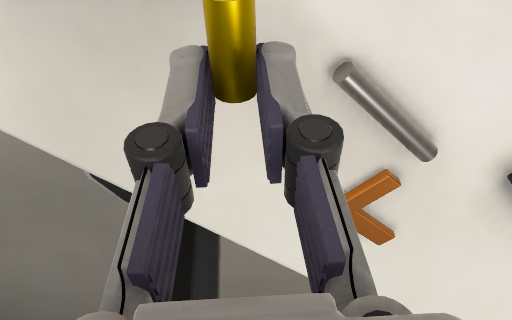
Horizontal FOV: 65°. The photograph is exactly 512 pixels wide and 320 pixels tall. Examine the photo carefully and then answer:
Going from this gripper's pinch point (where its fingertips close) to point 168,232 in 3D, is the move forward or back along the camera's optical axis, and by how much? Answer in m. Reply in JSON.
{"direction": "back", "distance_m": 0.041}

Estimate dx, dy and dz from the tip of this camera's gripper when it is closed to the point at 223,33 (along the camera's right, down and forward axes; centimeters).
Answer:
(-0.3, -1.7, -1.4)

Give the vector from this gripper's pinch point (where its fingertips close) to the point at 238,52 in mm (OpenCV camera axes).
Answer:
(2, -13, -10)

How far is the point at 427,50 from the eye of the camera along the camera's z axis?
0.731 ft

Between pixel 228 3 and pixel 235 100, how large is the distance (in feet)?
0.11

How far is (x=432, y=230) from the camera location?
1.150ft

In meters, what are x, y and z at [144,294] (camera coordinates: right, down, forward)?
(-0.023, 0.027, 0.081)

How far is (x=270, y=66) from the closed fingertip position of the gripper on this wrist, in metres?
0.02

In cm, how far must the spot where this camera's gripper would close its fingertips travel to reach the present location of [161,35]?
9.6

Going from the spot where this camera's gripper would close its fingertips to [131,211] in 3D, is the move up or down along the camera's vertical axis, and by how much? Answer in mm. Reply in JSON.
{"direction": "down", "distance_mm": 32}

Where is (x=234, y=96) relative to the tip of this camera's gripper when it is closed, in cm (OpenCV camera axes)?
(0.0, -0.1, 0.1)

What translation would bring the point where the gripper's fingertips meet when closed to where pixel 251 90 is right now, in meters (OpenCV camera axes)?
(0.005, -0.003, 0.003)

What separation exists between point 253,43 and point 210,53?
1.4cm

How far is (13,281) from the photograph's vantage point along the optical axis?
2029mm

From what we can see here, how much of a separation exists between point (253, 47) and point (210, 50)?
1.4 centimetres

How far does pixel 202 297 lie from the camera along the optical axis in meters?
0.87

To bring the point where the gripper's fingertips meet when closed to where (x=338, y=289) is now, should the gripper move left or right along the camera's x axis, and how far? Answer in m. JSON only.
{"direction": "right", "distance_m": 0.024}

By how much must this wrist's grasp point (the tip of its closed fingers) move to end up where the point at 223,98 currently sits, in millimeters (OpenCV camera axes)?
(-4, 0, 2)

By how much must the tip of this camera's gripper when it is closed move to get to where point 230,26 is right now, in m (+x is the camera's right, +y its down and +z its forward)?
(-0.001, -0.019, -0.016)

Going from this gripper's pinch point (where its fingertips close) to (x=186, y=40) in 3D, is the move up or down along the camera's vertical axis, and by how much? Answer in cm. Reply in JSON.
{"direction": "up", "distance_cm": 4.3}
